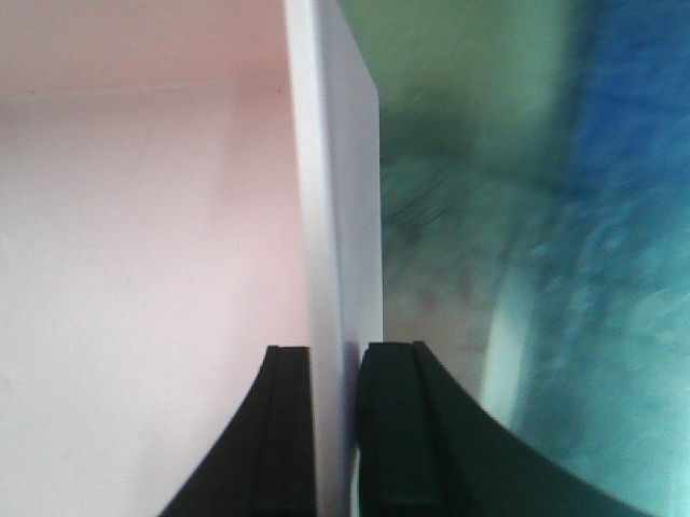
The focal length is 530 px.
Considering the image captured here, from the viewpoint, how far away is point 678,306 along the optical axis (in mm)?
264

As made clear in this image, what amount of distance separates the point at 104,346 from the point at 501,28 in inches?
11.39

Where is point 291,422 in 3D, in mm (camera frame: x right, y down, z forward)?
(-8, 29, 86)

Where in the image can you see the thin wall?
[334,163]

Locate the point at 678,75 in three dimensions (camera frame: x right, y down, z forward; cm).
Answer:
(17.8, -8.8, 28.4)

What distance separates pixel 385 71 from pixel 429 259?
13.6cm

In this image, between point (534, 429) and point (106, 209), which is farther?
point (534, 429)

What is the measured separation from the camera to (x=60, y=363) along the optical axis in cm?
21.1

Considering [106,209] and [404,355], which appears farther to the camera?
[106,209]

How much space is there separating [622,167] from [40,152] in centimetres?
27.7

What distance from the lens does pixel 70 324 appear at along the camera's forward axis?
0.688ft

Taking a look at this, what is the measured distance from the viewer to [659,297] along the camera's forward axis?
0.877 feet

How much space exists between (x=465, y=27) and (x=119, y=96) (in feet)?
0.75

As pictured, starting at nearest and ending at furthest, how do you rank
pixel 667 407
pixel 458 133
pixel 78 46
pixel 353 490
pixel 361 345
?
1. pixel 353 490
2. pixel 361 345
3. pixel 78 46
4. pixel 667 407
5. pixel 458 133

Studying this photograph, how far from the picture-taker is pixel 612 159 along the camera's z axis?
0.937 ft

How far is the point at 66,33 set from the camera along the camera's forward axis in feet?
0.61

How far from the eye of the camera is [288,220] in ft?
0.67

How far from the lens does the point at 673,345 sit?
0.863 ft
